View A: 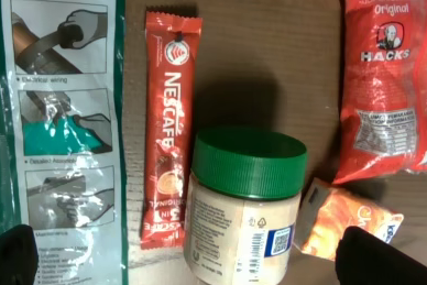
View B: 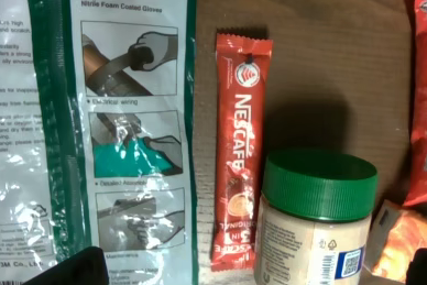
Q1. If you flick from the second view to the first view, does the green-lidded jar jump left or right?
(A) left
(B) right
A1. A

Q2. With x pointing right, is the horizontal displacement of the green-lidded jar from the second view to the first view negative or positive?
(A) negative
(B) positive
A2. A

